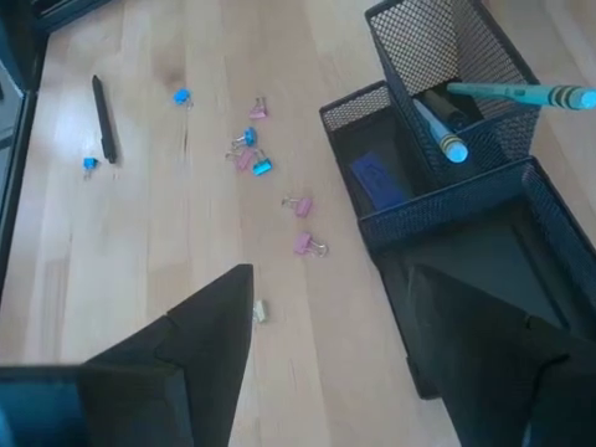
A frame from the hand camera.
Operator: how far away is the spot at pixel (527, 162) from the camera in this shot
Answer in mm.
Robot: about 220 mm
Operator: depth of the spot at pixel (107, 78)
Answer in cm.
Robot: about 47.9 cm
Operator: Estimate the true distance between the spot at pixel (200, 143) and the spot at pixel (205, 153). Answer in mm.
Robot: about 14 mm
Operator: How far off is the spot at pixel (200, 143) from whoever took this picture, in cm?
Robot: about 38.2 cm
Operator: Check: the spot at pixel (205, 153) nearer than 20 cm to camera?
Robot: no
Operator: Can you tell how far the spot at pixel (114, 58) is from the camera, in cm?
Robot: about 48.8 cm
